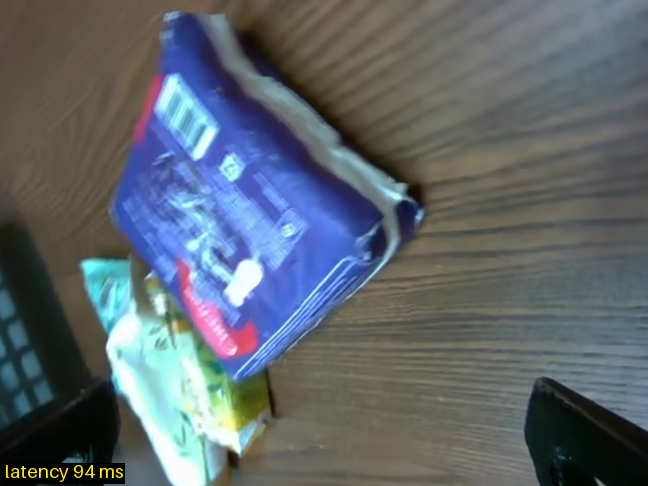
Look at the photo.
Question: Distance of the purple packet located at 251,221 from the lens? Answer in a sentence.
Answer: Relative to the camera, the purple packet located at 251,221 sits at a depth of 17.6 centimeters.

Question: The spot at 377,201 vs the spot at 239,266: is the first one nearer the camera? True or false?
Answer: True

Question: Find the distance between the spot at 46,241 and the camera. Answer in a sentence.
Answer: The distance between the lens and the spot at 46,241 is 46.5 centimeters.

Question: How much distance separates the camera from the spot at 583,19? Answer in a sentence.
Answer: Relative to the camera, the spot at 583,19 sits at a depth of 13.8 centimeters.

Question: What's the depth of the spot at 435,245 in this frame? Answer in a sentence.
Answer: As far as I can tell, the spot at 435,245 is 19.6 centimeters from the camera.

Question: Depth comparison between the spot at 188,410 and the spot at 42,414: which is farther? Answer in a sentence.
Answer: From the camera's viewpoint, the farther of the spot at 188,410 and the spot at 42,414 is the spot at 188,410.

